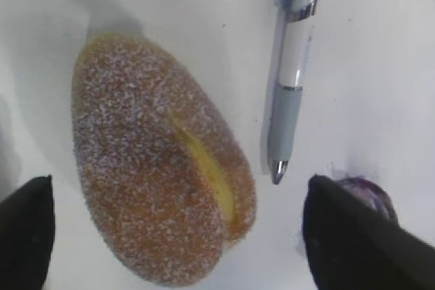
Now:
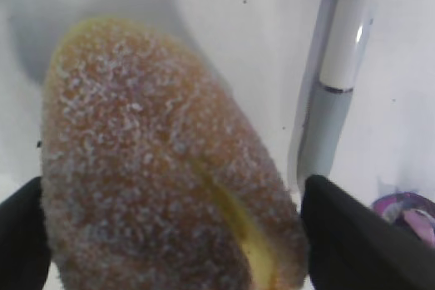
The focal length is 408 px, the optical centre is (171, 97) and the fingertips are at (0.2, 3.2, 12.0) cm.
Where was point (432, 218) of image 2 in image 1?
[376, 195]
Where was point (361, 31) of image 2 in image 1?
[303, 46]
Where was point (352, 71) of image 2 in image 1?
[300, 75]
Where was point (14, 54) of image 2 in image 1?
[63, 60]
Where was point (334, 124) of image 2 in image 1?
[291, 114]
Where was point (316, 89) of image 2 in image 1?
[277, 90]
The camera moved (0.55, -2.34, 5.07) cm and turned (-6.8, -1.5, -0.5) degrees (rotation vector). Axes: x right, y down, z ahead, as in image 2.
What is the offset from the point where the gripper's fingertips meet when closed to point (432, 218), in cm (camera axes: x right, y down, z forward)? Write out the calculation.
Same point in image 1: (376, 195)
Lens distortion: small
With the camera's turn undone = (376, 195) rotated by (6.8, 1.5, 0.5) degrees = (384, 148)
Disparity in y = 148 - 218 = -70 px
Pixels from centre = 148 - 97 = 51 px
Depth = (focal length × move down - pixels from centre × move ahead) / disparity = (408 × (-2.34) - 51 × 5.07) / (-70) = (-954.72 - 258.57) / (-70) = -1213.29 / (-70) = 17.3 cm
Right of the camera = (x - centre x) × depth / focal length = (432 - 171) × 17.3 / 408 = 11.1 cm
Down from the camera = (y - centre y) × depth / focal length = (218 - 97) × 17.3 / 408 = 5.1 cm
From the fingertips = (right, down, depth) - fingertips = (11.1, 5.1, 17.3) - (0.2, 3.2, 12.0) = (10.9, 1.9, 5.3) cm
Between the fingers? no
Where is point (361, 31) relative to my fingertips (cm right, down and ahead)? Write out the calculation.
Same point in image 1: (303, 46)
Lens distortion: small
With the camera's turn undone = (303, 46) rotated by (6.8, 1.5, 0.5) degrees = (319, -4)
Disparity in x = 319 - 361 = -42 px
Pixels from centre = 319 - 171 = 148 px
Depth = (focal length × move right - pixels from centre × move ahead) / disparity = (408 × 0.55 - 148 × 5.07) / (-42) = (224.4 - 750.36) / (-42) = -525.96 / (-42) = 12.5 cm
Right of the camera = (x - centre x) × depth / focal length = (361 - 171) × 12.5 / 408 = 5.8 cm
Down from the camera = (y - centre y) × depth / focal length = (31 - 97) × 12.5 / 408 = -2.0 cm
From the fingertips = (right, down, depth) - fingertips = (5.8, -2.0, 12.5) - (0.2, 3.2, 12.0) = (5.6, -5.2, 0.5) cm
Between the fingers? no
